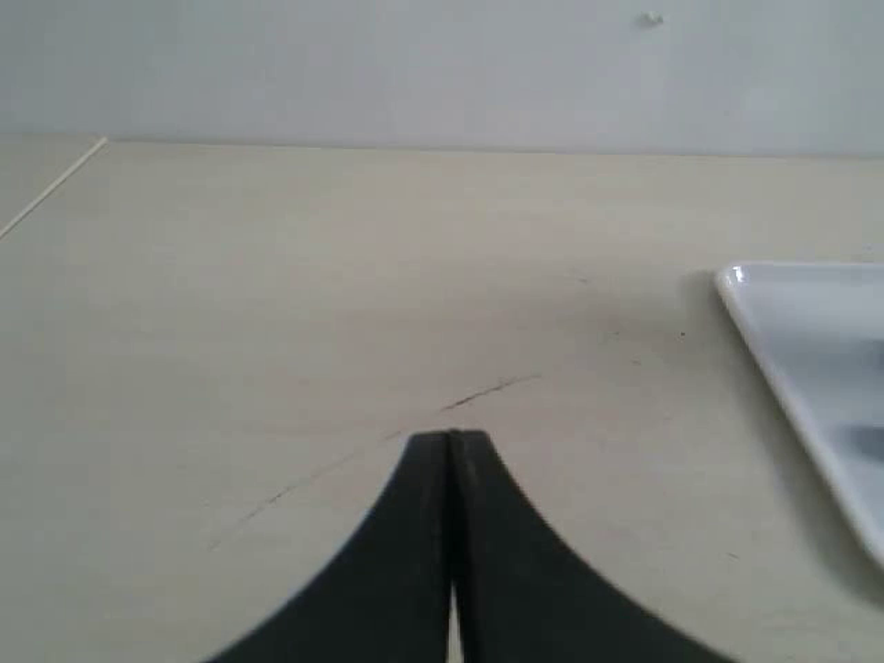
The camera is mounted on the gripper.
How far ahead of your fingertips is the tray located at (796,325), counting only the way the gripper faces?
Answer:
30.7 centimetres.
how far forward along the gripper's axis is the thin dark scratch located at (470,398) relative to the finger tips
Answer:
24.0 centimetres.
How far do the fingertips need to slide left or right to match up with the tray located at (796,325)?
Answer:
Right 22.7 centimetres.
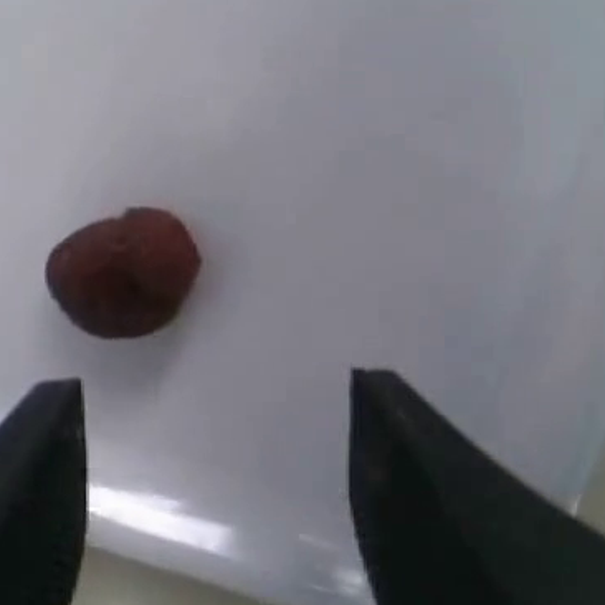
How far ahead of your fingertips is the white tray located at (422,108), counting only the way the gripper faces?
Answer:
4.6 centimetres.
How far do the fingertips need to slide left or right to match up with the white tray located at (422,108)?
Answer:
Right 3.8 centimetres.
